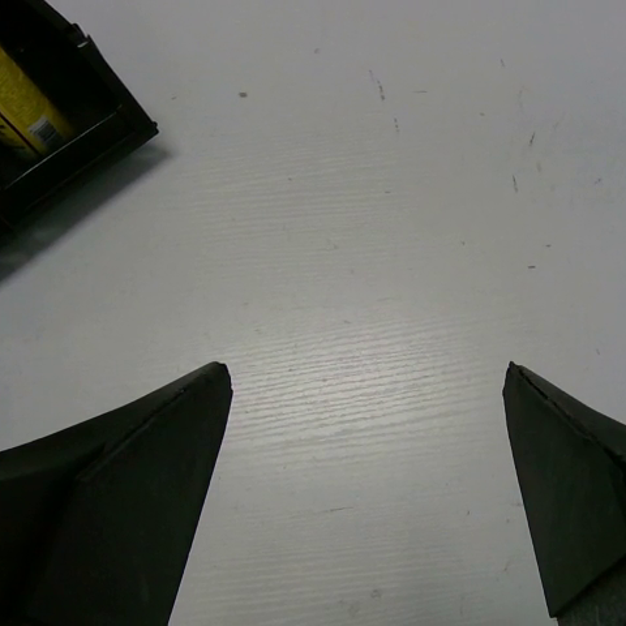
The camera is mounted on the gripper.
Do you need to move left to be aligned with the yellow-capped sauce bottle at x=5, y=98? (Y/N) Y
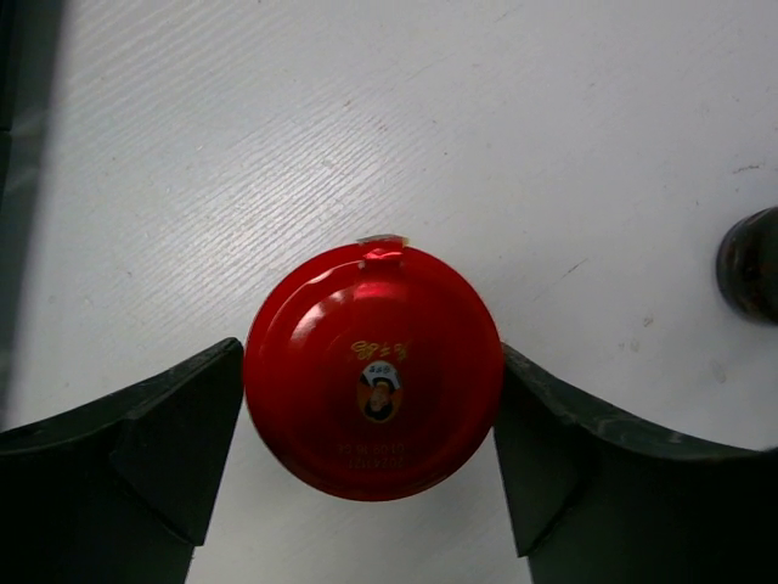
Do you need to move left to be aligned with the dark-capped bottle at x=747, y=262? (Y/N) N
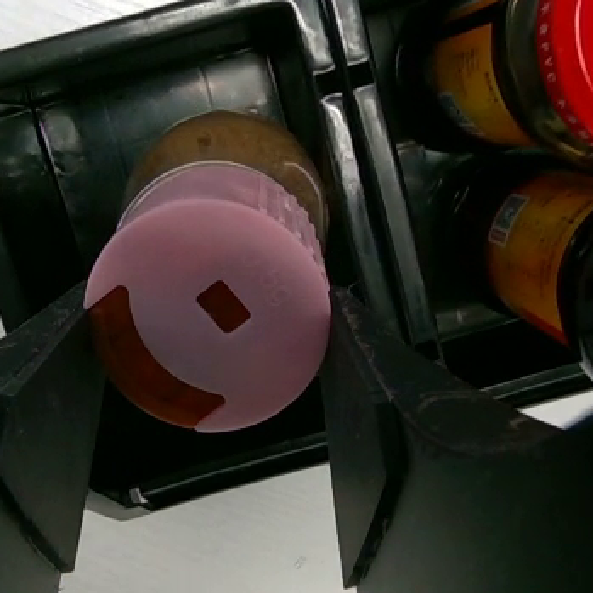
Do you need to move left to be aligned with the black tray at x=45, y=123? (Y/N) Y
